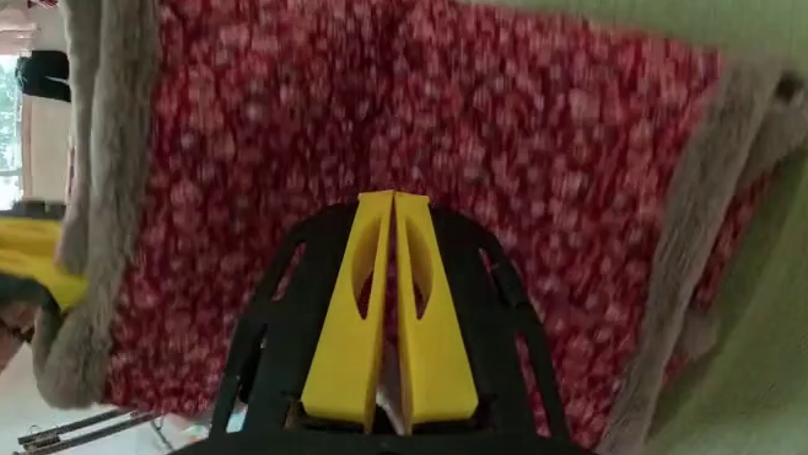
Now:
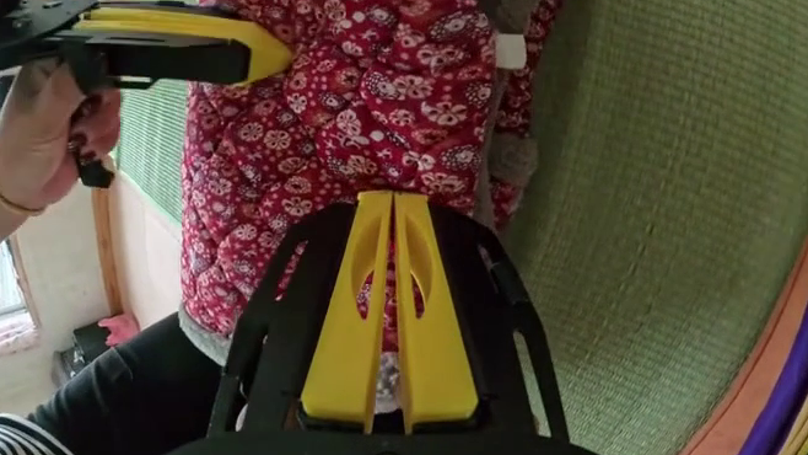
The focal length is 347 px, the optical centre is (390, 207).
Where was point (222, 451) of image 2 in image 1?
on the gripper
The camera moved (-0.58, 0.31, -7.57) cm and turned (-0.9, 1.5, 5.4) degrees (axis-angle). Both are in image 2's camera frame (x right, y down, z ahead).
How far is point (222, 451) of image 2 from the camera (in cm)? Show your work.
Same point in image 1: it moves with the camera, so can't triangulate
Depth ≈ 4.4 cm
